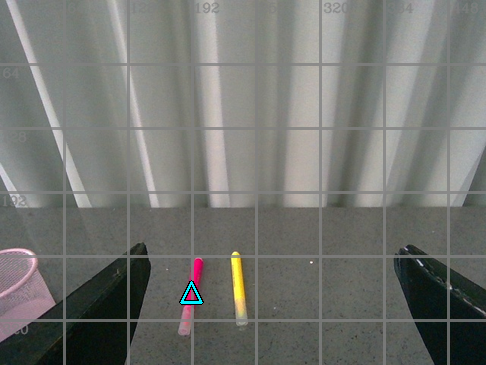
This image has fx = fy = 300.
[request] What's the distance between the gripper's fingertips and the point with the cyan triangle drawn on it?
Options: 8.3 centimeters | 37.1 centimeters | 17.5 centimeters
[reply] 37.1 centimeters
